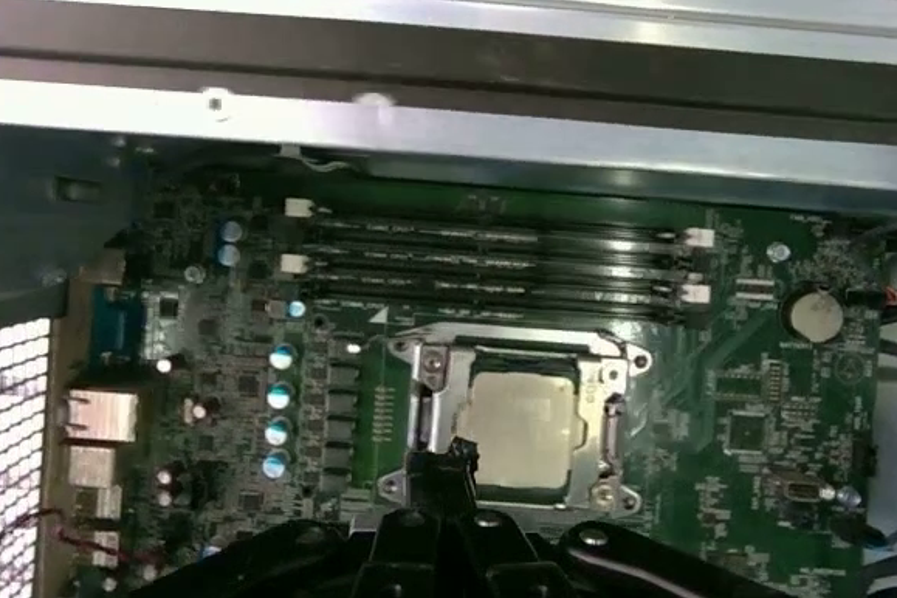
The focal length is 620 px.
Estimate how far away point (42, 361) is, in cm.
19.9
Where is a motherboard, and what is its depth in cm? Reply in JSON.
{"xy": [654, 367], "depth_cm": 24.2}
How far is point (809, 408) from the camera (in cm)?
24.3
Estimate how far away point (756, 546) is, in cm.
24.3
